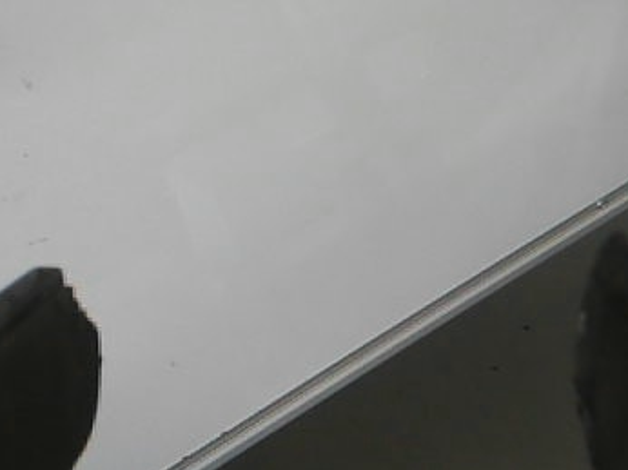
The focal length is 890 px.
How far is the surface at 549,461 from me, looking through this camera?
about 112.4 centimeters
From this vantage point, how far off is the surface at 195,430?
about 46.8 centimeters
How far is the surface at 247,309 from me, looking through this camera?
about 44.0 centimeters
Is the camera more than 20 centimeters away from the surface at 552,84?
yes
